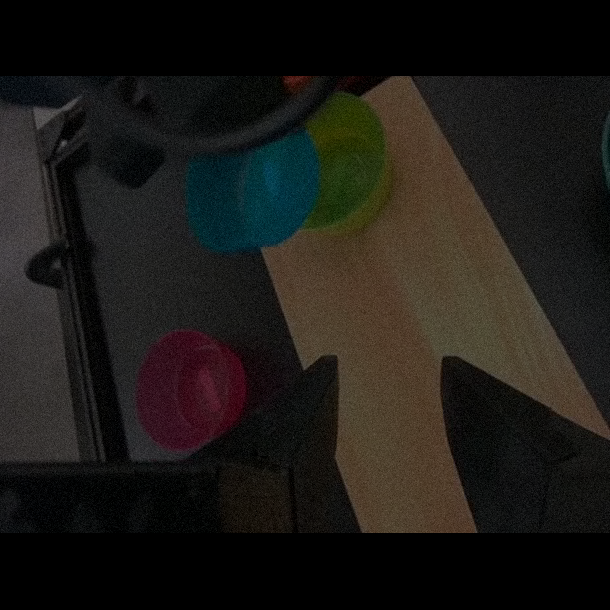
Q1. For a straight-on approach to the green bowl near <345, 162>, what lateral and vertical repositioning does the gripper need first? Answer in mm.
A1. left by 17, then up by 39

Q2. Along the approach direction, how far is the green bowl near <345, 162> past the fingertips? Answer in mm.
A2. 313

